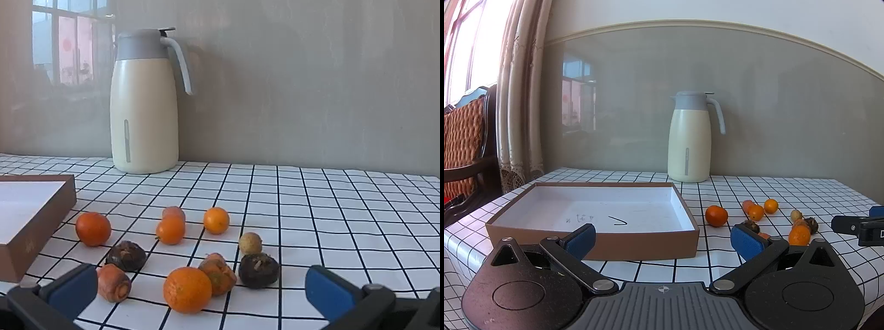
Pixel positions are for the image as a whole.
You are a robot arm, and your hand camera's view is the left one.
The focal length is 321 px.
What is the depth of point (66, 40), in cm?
66.2
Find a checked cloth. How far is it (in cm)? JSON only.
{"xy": [361, 209], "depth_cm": 45.4}
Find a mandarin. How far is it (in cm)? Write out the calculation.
Position in the image: (93, 229)
Endpoints: (93, 211), (93, 247)
Size in the image = 247 - 211 = 36 px
Physical size ~ 4.1 cm
Distance from the camera = focal length * physical size / size in the image = 321 * 4.1 / 36 = 36.6 cm
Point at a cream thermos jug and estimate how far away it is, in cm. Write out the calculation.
Position in the image: (144, 127)
Endpoints: (109, 100), (177, 100)
Size in the image = 177 - 109 = 68 px
Physical size ~ 12.9 cm
Distance from the camera = focal length * physical size / size in the image = 321 * 12.9 / 68 = 60.9 cm
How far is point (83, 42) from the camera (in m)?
0.66
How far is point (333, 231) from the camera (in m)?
0.39
